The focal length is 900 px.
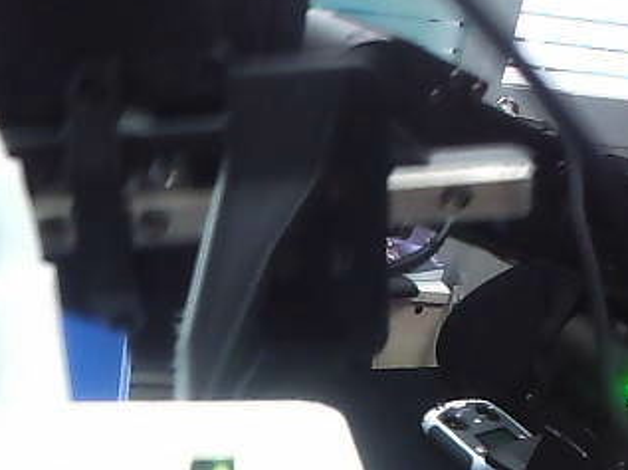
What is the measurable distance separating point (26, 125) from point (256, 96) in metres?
0.057

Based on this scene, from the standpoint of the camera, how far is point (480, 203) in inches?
8.03

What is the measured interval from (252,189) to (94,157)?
0.043 m

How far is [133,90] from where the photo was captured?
0.601ft

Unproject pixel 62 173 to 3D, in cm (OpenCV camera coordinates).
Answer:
(-5.2, -1.3, 18.3)

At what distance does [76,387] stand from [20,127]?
61.7 cm

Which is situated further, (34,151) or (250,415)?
(34,151)

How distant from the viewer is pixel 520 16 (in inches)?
76.97

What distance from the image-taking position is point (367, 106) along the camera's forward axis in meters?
0.168

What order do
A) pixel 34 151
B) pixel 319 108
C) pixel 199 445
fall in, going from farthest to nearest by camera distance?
pixel 34 151 > pixel 319 108 > pixel 199 445

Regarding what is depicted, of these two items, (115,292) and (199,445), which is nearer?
(199,445)

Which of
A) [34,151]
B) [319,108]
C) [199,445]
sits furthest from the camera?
[34,151]

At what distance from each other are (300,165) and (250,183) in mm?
10

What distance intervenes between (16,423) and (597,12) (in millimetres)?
2075

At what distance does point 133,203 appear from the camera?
183 millimetres

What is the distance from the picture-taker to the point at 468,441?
1542 mm

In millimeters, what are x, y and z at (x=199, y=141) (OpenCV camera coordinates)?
(-23, -19, 182)

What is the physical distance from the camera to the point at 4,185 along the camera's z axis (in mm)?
87

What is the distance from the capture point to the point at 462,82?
0.293 meters

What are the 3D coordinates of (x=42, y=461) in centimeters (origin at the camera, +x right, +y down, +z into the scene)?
(-2.5, 2.1, 7.9)

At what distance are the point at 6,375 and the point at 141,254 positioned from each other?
10.2cm

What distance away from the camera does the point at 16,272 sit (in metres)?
0.085
